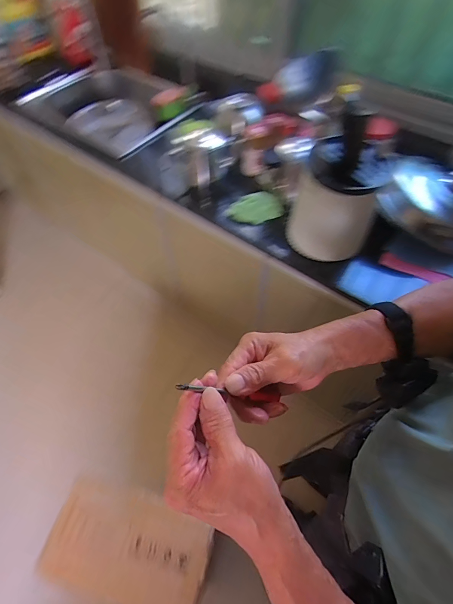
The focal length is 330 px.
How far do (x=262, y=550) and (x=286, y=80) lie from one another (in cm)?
71.1

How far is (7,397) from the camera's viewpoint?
1768 mm

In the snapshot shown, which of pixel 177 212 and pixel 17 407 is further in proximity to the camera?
pixel 17 407

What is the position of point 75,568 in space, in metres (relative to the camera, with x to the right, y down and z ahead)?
(-0.283, 0.501, 0.624)

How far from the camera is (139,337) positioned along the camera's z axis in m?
1.713

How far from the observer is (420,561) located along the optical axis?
24.7cm

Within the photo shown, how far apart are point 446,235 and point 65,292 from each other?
5.618ft

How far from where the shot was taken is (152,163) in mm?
1593

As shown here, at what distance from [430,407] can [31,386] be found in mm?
1978

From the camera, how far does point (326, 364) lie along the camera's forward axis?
0.342 metres

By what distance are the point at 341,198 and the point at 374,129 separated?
0.359 m

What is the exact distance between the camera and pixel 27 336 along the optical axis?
179.6cm

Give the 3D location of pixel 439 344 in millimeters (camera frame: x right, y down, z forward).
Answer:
(232, 46, 363)

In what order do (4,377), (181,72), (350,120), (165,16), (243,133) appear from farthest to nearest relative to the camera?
1. (4,377)
2. (181,72)
3. (165,16)
4. (243,133)
5. (350,120)

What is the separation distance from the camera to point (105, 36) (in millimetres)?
1360

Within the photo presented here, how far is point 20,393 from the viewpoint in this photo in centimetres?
179.7

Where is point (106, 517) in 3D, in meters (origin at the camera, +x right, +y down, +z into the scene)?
(-0.250, 0.450, 0.694)

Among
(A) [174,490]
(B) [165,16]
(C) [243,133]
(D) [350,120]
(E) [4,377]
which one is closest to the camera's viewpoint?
(A) [174,490]

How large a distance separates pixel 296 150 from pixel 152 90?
31.17 inches

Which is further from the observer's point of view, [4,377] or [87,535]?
[4,377]

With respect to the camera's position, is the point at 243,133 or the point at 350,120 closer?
the point at 350,120

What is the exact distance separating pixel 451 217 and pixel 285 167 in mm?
405

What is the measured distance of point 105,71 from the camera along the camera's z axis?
51.74 inches
